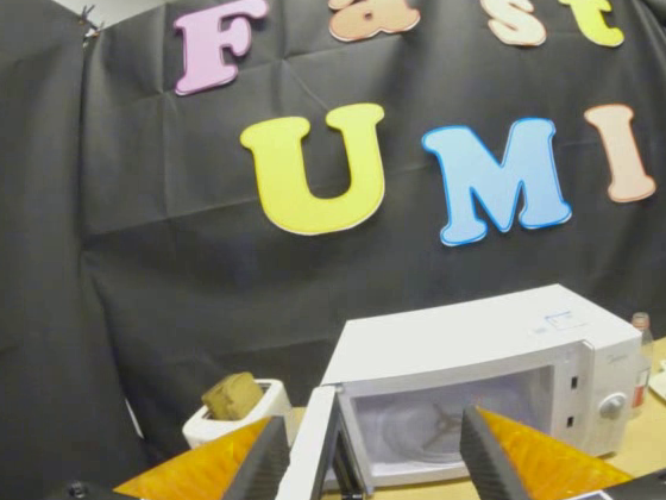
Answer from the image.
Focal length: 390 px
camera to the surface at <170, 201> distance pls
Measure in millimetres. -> About 893 mm.
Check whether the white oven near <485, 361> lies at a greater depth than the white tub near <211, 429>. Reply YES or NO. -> NO.
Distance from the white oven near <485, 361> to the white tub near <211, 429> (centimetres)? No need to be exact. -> Roughly 44 cm.
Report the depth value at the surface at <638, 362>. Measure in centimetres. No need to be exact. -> About 37 cm.
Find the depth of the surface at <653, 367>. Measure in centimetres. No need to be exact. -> Estimated at 59 cm.
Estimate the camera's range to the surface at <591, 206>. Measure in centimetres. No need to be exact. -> Maybe 84 cm.
